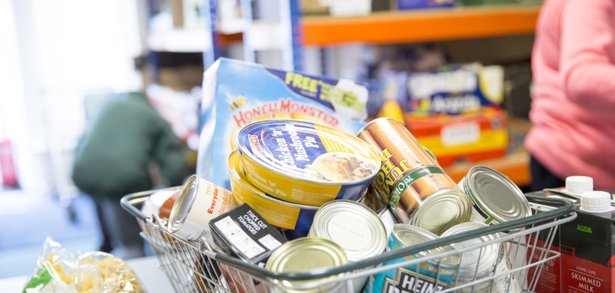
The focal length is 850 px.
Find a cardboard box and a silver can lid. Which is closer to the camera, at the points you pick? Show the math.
Cardboard box: at (461, 135), depth: about 188.3 cm
Silver can lid: at (351, 228), depth: about 82.1 cm
Compare the depths: 82.1 < 188.3
Closer to the camera: silver can lid
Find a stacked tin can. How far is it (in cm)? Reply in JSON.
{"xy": [298, 170], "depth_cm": 84.6}
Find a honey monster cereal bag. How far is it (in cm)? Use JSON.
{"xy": [267, 101], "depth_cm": 106.4}
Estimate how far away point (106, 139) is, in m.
2.57
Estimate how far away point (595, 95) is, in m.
1.32
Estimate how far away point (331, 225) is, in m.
0.82
